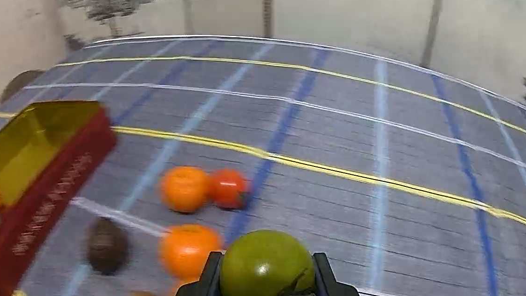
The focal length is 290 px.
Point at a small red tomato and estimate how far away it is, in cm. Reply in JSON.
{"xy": [228, 188], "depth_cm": 21.1}
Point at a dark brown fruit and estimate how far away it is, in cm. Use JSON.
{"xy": [107, 245], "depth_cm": 17.3}
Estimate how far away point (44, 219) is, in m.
0.199
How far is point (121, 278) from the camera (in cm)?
18.2
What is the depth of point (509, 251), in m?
0.184
